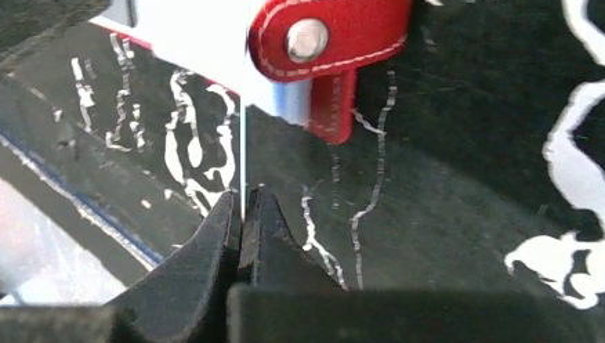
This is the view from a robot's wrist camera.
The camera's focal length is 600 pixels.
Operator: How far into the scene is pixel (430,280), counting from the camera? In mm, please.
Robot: 191 mm.
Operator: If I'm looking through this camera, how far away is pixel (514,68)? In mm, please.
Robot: 135 mm.
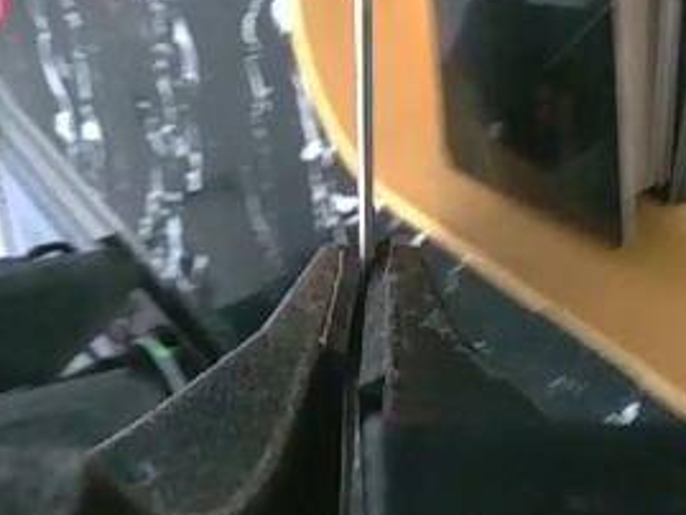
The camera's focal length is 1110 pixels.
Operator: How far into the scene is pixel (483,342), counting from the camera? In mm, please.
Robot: 309 mm.
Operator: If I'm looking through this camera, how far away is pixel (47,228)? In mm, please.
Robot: 704 mm.
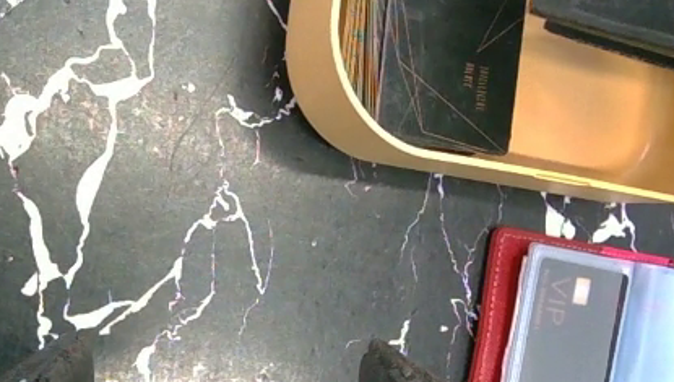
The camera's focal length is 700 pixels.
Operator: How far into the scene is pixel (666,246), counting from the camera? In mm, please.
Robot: 345 mm.
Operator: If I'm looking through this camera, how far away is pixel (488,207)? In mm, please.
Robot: 295 mm.
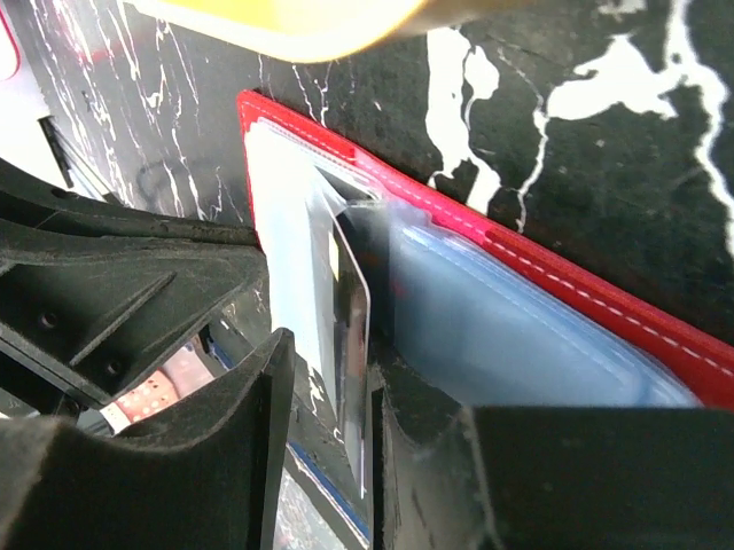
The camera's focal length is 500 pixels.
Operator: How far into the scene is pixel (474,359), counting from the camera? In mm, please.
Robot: 112 mm.
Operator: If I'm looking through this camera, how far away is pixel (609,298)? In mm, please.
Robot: 86 mm.
